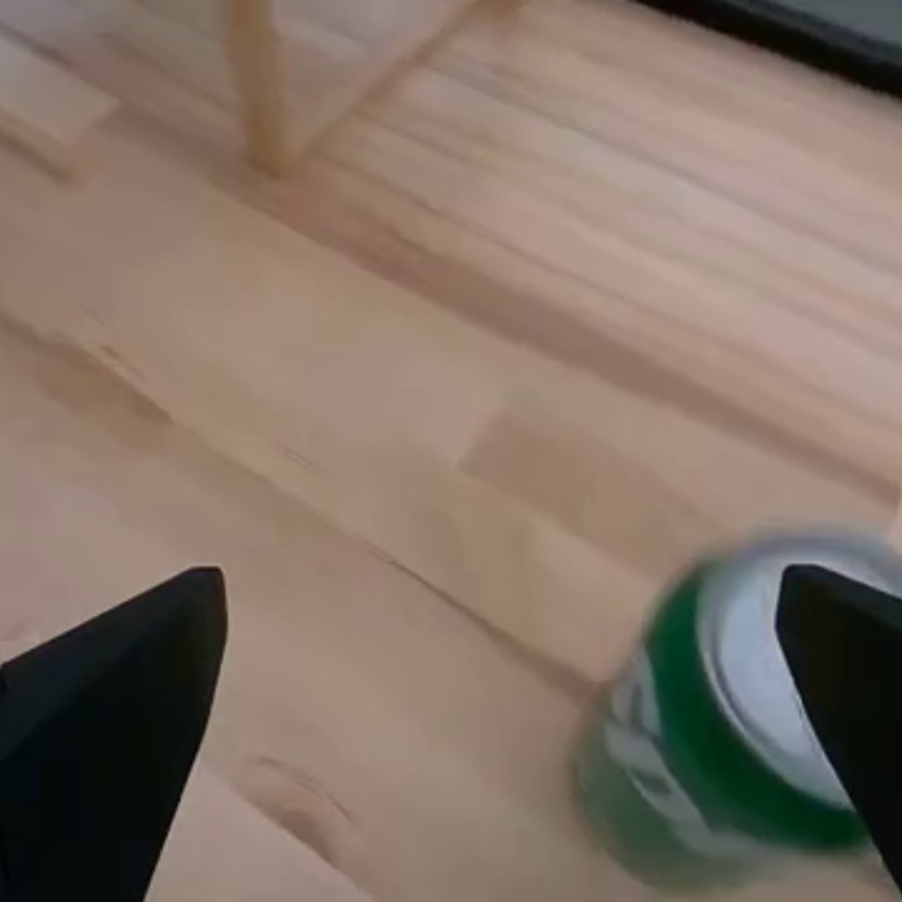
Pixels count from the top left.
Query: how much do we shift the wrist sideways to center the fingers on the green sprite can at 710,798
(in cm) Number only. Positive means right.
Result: 4.5
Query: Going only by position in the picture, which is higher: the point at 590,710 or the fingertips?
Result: the fingertips
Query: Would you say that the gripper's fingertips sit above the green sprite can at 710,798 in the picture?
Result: yes
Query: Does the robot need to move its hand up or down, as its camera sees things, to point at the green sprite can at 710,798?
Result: down
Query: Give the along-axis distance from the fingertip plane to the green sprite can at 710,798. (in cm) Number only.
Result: 3.1
